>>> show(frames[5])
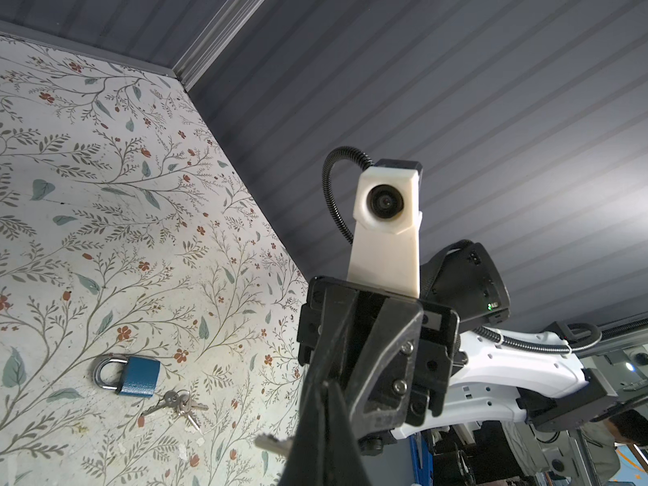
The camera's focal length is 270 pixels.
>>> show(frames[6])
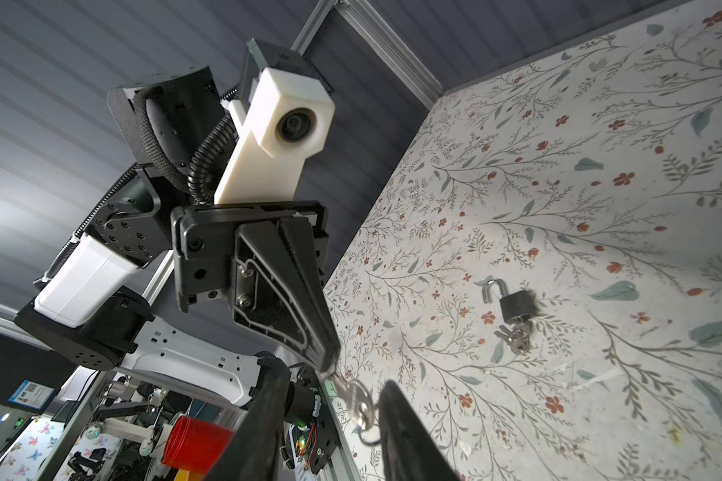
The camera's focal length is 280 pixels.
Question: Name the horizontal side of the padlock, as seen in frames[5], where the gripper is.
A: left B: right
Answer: B

